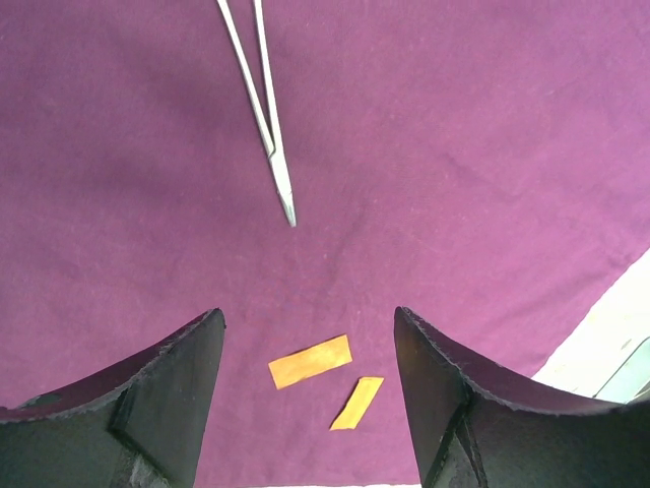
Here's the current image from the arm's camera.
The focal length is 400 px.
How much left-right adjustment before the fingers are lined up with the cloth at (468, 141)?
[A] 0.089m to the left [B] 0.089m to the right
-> [B]
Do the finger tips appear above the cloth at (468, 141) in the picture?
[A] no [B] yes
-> [A]
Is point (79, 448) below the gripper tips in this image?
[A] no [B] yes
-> [B]
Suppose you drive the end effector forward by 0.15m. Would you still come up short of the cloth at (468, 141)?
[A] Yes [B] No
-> [B]
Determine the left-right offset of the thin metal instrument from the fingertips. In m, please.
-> 0.020m to the left
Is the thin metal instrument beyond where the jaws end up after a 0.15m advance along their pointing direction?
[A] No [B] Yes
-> [A]
